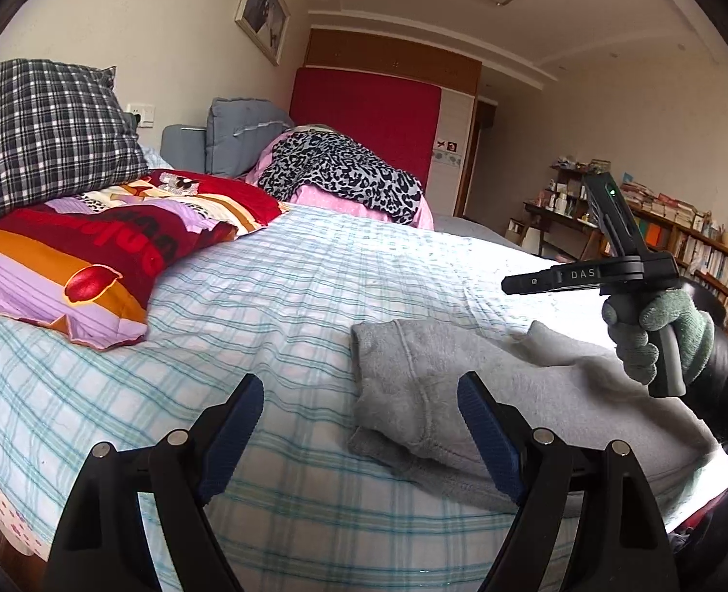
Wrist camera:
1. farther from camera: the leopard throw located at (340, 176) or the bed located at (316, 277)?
the leopard throw
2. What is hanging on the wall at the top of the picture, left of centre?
It is a framed picture.
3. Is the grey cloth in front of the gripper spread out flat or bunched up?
The grey cloth is loosely bunched up, with folds in it.
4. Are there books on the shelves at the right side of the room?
Yes, there are.
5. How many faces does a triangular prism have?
A triangular prism has five faces.
